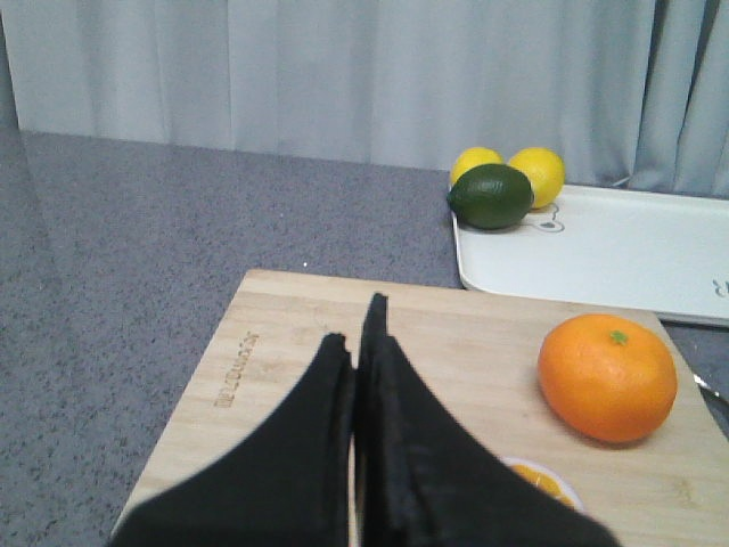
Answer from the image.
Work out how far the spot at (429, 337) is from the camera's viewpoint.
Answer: 39.6 cm
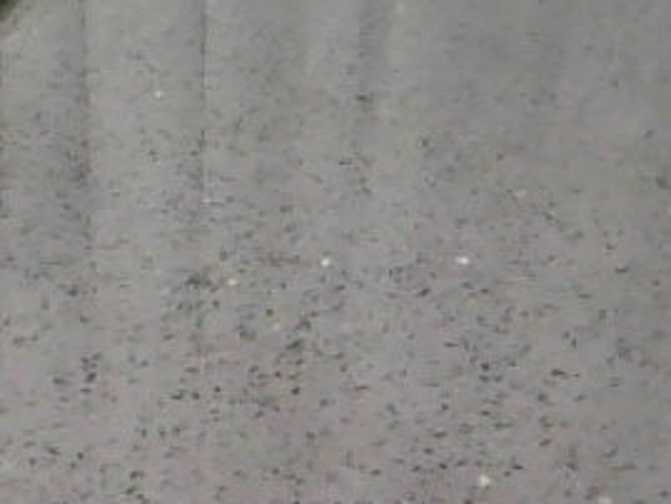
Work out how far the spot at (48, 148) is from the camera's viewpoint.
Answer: 36.2 cm
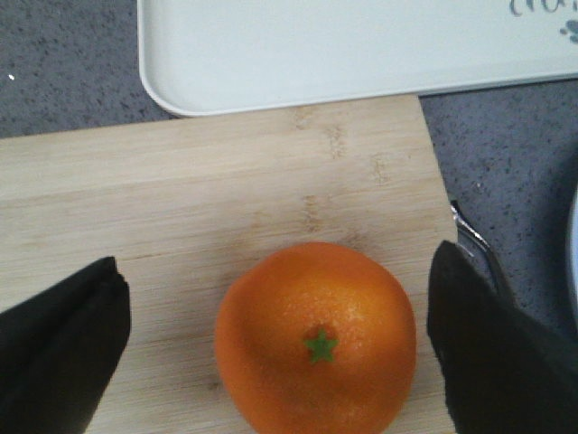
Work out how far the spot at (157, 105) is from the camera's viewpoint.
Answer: 25.2 cm
